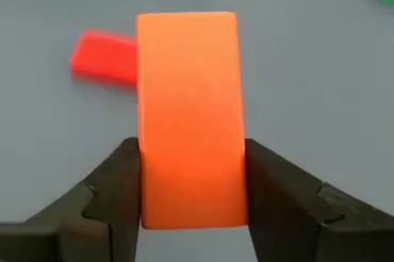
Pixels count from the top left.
At what distance from the camera does the salmon-orange bar at (190, 116) appear, in centimetres? Answer in a sentence.
Answer:
I'd say 9.0 cm.
What's the span of the salmon-orange bar at (190, 116) along its longest direction, in centimetres? Answer in a sentence.
Answer:
It measures roughly 5.6 cm.
What does the salmon-orange bar at (190, 116) measure across, in centimetres? Answer in a sentence.
Answer:
It's about 2.8 cm across.
